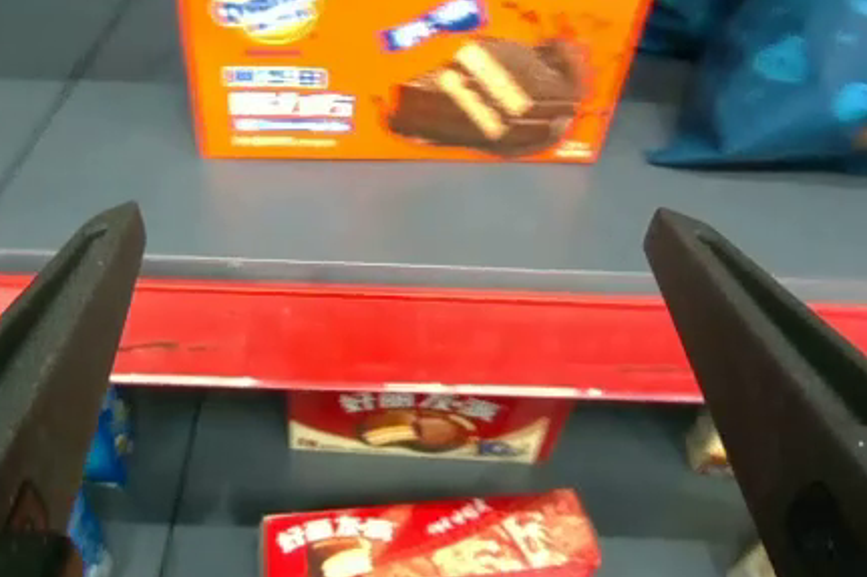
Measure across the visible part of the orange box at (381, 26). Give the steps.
Real span ~ 17.1 cm
Edges: (181, 22), (637, 33)
Span in the image = sqrt((637 - 181)**2 + (33 - 22)**2) = 456 px
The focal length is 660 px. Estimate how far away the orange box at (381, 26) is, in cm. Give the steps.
Distance from the camera = focal length * real span / span in the image = 660 * 17.1 / 456 = 24.8 cm
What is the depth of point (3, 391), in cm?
8.1
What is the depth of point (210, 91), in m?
0.259
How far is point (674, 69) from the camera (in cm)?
37.1
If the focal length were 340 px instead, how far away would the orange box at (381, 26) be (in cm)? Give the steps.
Distance from the camera = focal length * real span / span in the image = 340 * 17.1 / 456 = 12.8 cm
